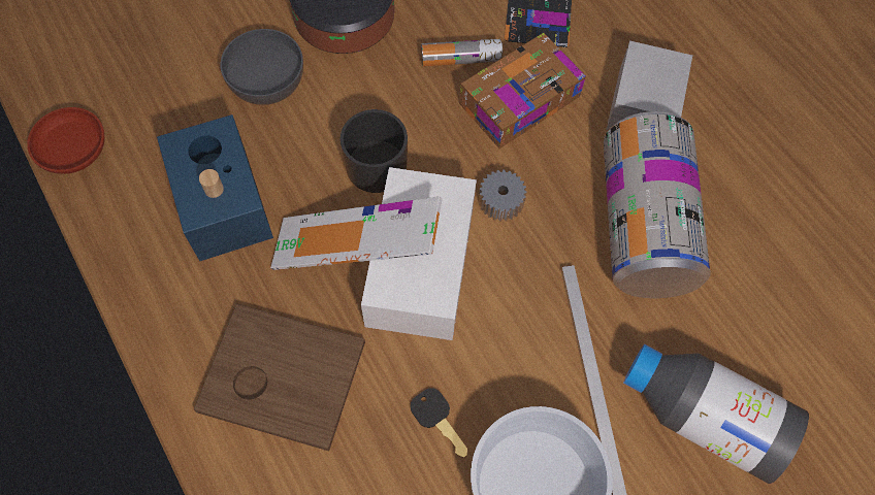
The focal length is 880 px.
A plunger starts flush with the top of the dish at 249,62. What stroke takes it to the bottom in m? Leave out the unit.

0.012

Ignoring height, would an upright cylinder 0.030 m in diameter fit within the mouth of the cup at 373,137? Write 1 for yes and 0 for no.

1

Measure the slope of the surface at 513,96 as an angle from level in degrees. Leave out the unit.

0

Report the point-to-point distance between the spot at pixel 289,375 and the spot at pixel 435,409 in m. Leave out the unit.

0.103

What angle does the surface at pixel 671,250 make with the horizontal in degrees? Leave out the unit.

2

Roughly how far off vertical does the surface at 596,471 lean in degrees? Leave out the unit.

7

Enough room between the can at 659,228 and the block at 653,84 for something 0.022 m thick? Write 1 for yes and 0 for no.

0

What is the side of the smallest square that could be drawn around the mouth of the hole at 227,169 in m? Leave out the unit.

0.006

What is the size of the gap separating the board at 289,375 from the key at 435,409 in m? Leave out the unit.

0.044

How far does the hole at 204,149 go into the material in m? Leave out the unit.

0.025

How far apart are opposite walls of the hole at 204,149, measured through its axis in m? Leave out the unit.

0.024

